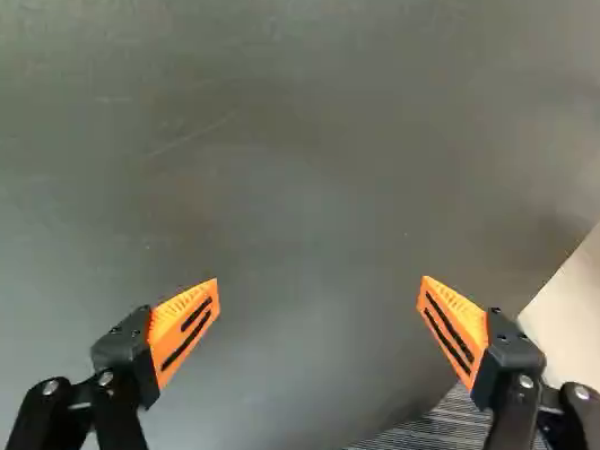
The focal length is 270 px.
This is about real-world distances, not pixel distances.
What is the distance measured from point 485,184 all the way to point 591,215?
10.08 inches

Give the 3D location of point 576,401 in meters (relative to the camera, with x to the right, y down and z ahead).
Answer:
(0.100, 0.064, 0.090)

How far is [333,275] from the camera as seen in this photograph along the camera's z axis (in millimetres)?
269

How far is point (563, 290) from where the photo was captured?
3.122ft

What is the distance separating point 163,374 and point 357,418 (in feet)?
2.304

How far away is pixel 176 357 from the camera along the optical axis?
0.143 m

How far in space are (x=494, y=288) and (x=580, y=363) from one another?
848mm

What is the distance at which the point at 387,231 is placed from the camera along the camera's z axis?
0.811 ft

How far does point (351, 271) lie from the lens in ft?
0.900

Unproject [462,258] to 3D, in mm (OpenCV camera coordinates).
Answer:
(197, 40, 319)

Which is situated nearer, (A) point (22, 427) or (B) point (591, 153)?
(A) point (22, 427)

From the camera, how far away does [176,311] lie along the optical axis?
14.5 cm

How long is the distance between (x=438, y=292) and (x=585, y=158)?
26.5cm

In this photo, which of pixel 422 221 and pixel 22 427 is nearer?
pixel 22 427

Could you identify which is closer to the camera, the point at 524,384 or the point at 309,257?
the point at 524,384

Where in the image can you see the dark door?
(280,145)

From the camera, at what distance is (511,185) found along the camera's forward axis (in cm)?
25.6

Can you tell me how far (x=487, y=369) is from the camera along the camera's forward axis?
109 mm
